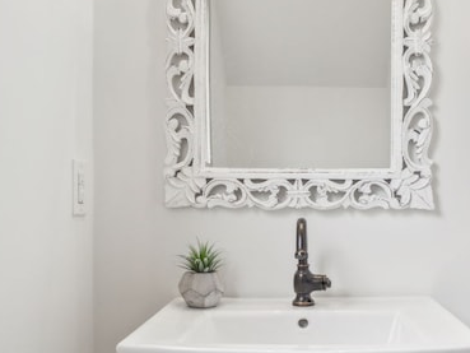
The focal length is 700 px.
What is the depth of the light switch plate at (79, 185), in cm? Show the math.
Opposite edges: (79, 161), (79, 217)
Physical size ≈ 12.2 cm
Size in the image = 217 − 161 = 56 px
Distance from the camera = focal length × physical size / size in the image = 700 × 12.2 / 56 = 152.5 cm
